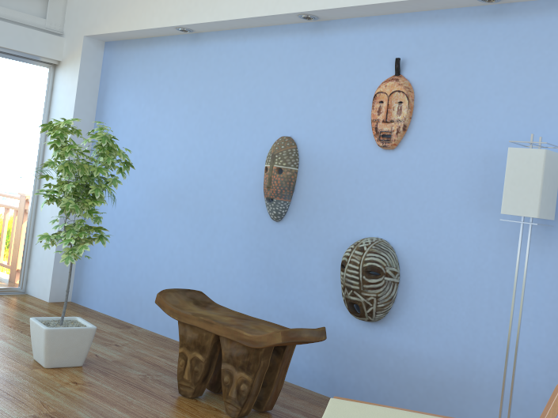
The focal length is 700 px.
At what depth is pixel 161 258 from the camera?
5.19m

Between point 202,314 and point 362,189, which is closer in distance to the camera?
point 202,314

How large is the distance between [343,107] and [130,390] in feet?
6.43

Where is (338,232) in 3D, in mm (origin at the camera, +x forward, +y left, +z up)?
(4061, -344, -137)

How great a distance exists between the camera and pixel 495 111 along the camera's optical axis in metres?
3.42

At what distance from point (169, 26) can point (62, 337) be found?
7.51ft

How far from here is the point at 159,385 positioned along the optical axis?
12.8 ft

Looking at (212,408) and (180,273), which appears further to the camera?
(180,273)

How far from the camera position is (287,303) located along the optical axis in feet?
14.1

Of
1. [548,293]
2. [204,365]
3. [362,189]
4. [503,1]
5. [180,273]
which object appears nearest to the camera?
[548,293]

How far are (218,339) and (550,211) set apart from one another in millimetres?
1759

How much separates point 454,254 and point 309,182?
1.07 m

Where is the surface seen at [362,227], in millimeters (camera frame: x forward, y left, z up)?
(3941, -473, -106)

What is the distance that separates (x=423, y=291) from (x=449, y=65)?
3.91 ft

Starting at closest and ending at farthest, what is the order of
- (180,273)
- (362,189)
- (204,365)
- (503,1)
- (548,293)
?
(548,293)
(503,1)
(204,365)
(362,189)
(180,273)

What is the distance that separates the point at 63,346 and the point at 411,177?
2.13 meters

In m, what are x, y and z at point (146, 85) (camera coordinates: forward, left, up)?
(5.48, 1.03, 0.96)

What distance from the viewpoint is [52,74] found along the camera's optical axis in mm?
6068

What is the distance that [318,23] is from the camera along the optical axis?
4.28 meters

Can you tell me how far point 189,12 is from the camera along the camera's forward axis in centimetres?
484

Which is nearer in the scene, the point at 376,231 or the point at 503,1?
the point at 503,1

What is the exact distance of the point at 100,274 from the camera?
5727 millimetres

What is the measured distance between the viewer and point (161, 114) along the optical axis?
17.4 feet
